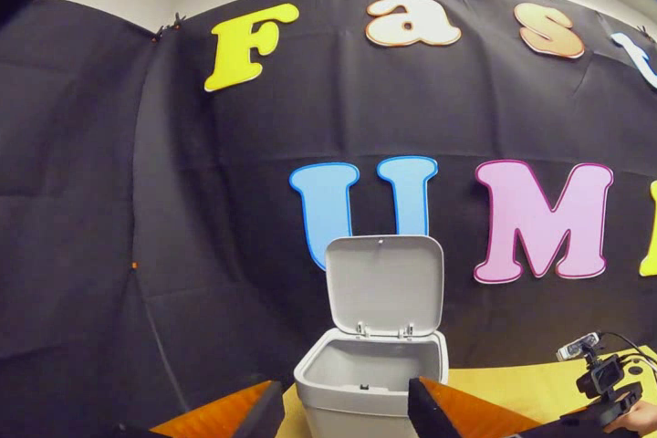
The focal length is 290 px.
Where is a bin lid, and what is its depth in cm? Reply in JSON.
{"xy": [384, 267], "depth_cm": 46.8}
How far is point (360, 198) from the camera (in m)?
0.660
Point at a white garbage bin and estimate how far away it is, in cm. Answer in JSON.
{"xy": [384, 348], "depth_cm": 50.4}
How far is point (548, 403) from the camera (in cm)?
48.3
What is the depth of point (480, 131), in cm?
56.0
